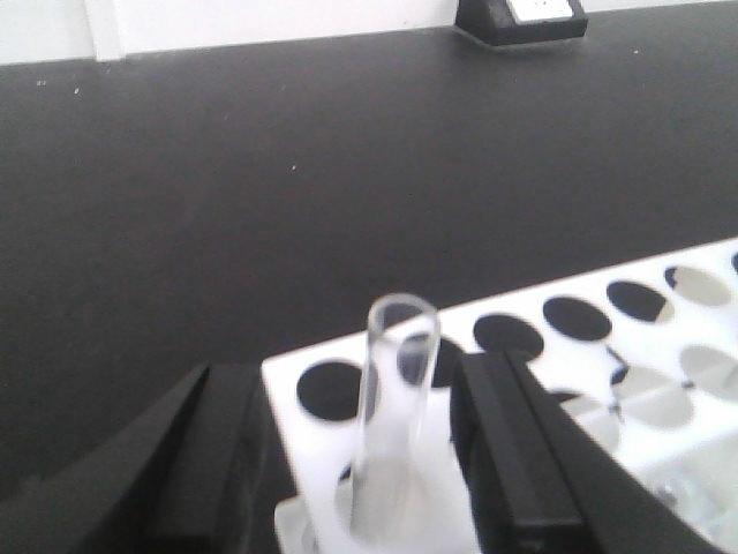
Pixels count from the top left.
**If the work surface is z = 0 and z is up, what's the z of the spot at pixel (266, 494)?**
0.000 metres.

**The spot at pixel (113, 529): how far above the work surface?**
0.167 metres.

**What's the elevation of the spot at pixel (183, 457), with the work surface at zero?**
0.154 metres.

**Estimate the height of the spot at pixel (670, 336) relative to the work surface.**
0.095 metres.

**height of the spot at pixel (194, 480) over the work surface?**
0.158 metres.

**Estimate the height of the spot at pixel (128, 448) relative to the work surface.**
0.159 metres.

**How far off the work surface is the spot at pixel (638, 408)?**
0.094 metres.

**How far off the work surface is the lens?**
0.236 metres.

